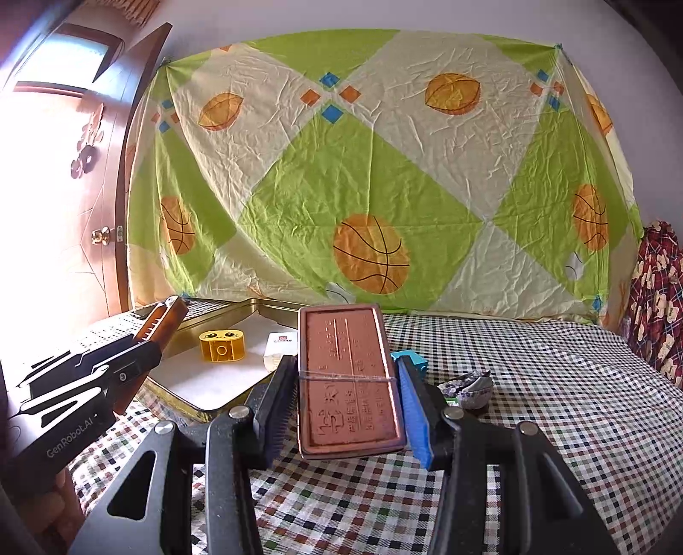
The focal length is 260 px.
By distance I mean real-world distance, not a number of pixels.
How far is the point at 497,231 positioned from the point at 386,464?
476 mm

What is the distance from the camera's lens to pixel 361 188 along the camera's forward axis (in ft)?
1.607

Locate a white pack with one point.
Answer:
(282,348)

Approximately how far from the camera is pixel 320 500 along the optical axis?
0.135 metres

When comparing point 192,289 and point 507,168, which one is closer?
point 507,168

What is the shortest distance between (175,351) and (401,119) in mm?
582

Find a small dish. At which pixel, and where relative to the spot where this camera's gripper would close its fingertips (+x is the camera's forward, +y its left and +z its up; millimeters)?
(472, 391), offset (86, -120, -56)

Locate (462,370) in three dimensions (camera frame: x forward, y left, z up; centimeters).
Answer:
(31.4, -15.6, -10.2)

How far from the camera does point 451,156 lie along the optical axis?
17.56 inches

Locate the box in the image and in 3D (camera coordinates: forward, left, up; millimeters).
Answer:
(214, 387), at (252, 145, -103)

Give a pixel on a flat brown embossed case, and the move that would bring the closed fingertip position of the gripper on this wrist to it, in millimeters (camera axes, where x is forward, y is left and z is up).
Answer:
[348, 376], offset (-21, 0, 1)

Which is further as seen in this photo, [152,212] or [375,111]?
[152,212]

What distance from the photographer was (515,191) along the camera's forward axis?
433 mm

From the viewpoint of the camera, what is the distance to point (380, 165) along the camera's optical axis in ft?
1.557

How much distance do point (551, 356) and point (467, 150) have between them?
422 millimetres

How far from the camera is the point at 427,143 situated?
44.9 cm

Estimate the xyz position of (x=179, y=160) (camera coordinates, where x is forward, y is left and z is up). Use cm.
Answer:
(54.4, 45.4, 36.6)

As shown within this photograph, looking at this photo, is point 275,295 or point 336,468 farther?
point 275,295

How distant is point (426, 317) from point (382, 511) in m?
0.448

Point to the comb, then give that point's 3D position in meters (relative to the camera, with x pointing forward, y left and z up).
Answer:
[160,320], at (0.153, 0.131, -0.019)

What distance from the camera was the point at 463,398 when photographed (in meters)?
0.216

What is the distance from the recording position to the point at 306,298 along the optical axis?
23.29 inches
